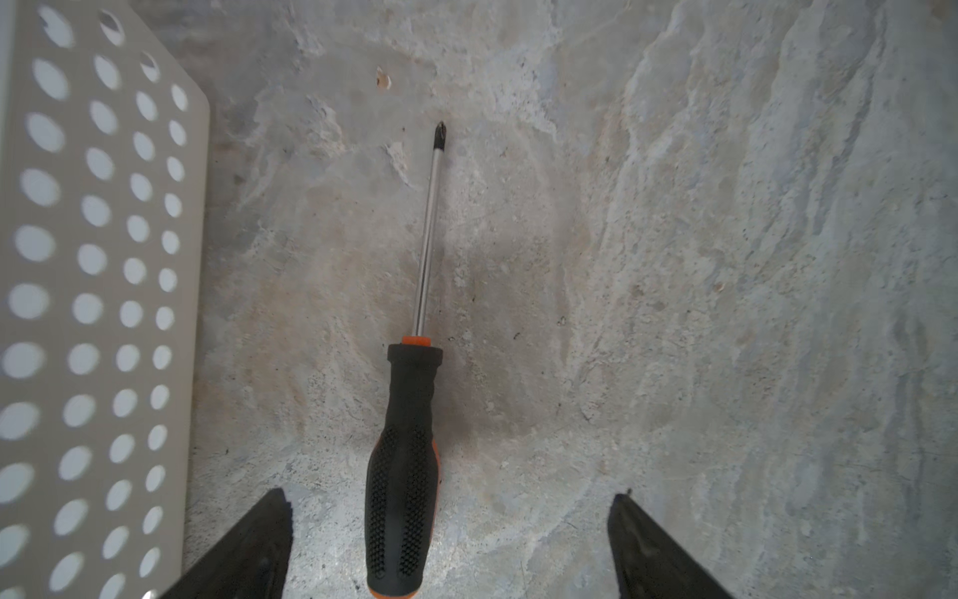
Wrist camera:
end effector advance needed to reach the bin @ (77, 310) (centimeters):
2.8
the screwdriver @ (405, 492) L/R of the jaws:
left
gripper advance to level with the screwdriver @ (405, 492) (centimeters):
2.5
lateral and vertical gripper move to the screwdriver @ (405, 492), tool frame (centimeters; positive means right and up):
(-2.6, -3.1)
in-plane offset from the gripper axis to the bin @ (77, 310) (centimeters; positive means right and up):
(-12.1, 4.1)
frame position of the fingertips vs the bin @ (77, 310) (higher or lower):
lower
